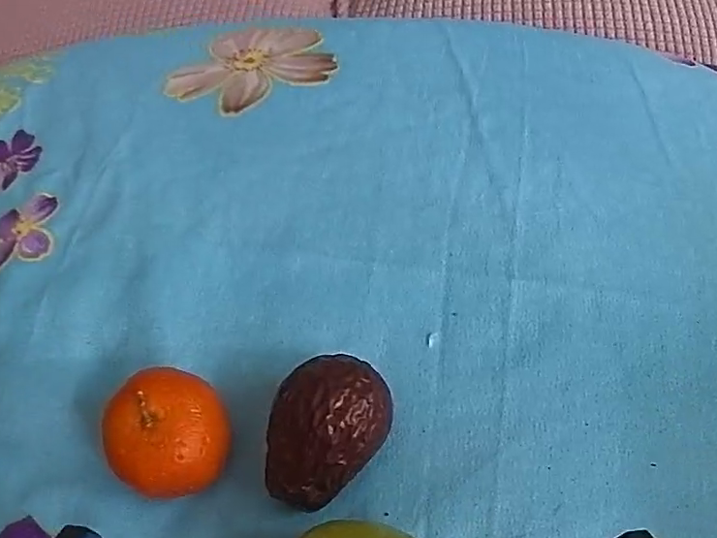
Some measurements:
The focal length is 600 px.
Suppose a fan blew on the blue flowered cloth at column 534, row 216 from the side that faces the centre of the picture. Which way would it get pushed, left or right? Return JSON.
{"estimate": "right"}

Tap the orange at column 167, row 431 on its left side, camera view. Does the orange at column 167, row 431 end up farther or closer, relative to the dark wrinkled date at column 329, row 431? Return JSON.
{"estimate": "closer"}

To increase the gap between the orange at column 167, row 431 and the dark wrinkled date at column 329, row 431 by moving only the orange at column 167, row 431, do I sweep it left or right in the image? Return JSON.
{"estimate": "left"}

